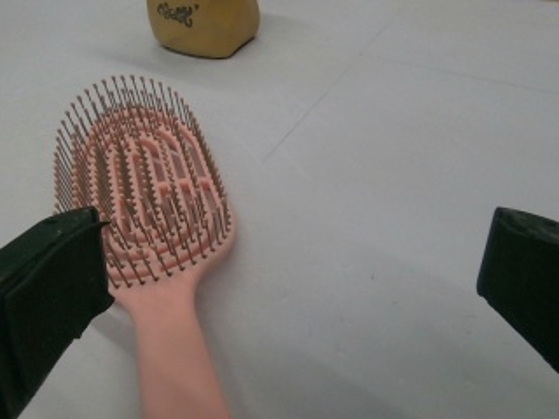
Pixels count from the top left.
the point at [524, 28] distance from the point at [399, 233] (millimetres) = 236
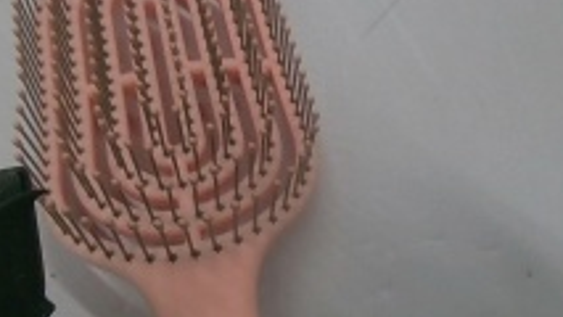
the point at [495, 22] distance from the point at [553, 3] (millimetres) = 23
